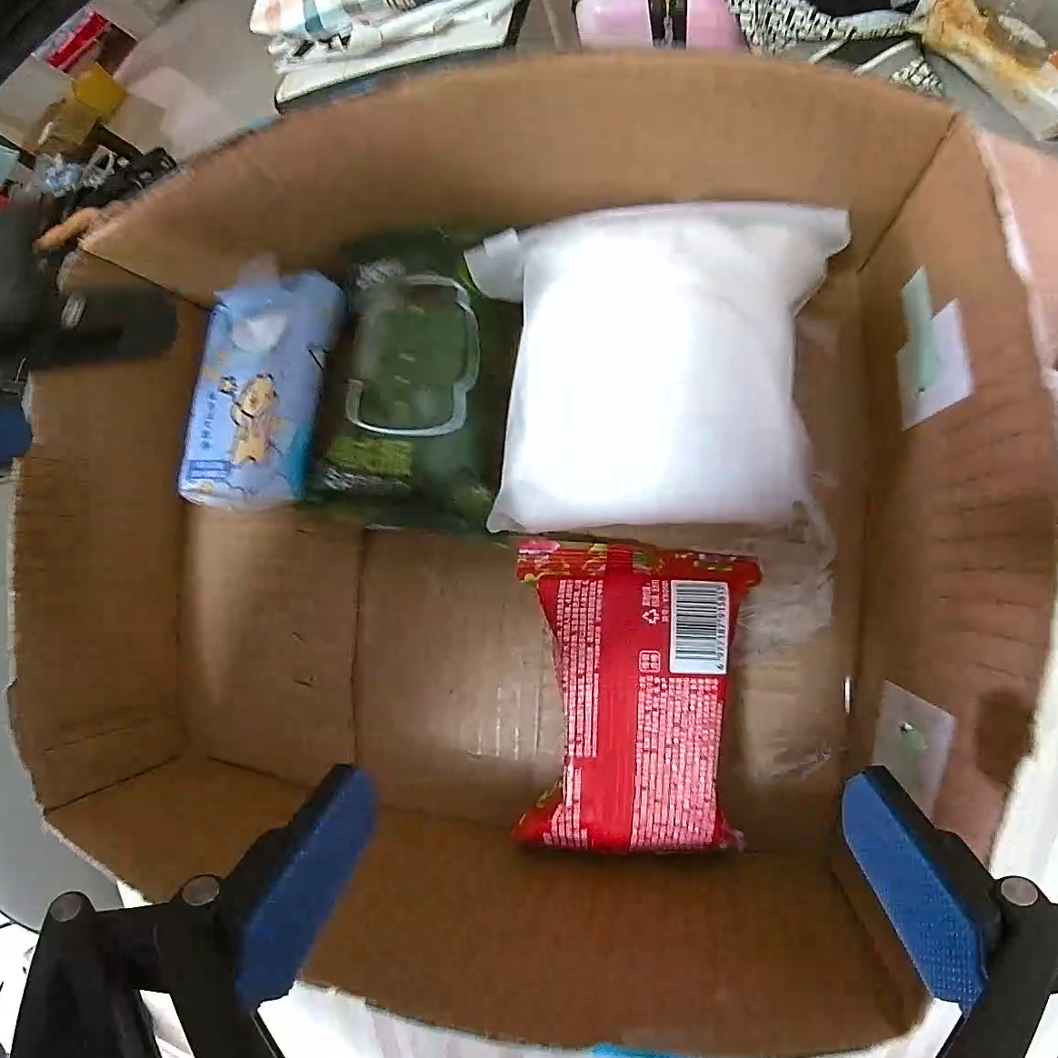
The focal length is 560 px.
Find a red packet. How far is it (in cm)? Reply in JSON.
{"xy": [639, 702], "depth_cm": 16.9}
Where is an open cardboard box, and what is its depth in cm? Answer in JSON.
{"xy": [957, 502], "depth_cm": 13.5}
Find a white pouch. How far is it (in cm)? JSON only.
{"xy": [657, 374], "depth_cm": 13.8}
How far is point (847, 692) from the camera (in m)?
0.19
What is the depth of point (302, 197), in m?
0.13
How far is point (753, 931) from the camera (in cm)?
15.1
